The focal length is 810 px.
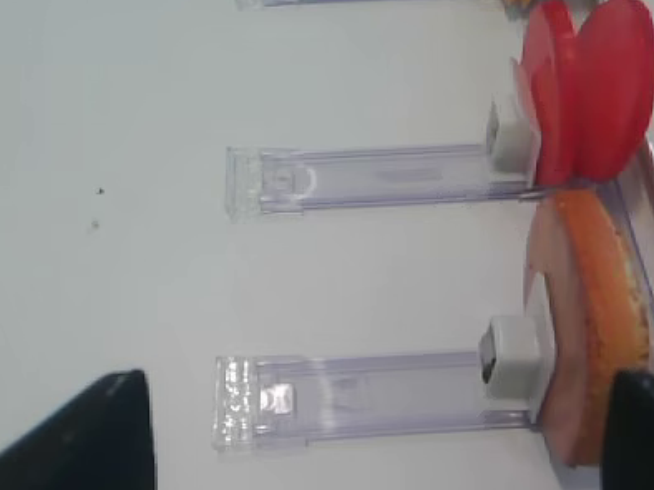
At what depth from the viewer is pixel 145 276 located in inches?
14.59

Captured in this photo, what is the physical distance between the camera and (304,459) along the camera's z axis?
31.9 cm

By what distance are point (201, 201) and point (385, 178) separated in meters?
0.089

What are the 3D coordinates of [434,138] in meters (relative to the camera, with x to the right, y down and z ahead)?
(0.054, -0.054, 0.408)

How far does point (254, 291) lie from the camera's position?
0.363 meters

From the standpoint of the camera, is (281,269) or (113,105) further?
(113,105)

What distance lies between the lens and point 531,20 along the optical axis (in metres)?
0.363

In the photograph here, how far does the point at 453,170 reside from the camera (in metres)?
0.395

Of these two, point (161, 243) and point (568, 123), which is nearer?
point (568, 123)

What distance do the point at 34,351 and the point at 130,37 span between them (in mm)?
196

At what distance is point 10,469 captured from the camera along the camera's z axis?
91 millimetres

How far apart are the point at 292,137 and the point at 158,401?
14.9 cm

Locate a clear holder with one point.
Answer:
(370,397)

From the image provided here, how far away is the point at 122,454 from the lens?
0.108 metres

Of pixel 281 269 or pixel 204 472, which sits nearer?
pixel 204 472

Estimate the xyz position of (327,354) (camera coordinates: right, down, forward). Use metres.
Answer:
(0.000, 0.046, 0.343)

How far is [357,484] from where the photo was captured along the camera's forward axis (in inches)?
12.31

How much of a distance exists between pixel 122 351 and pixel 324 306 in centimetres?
8.7
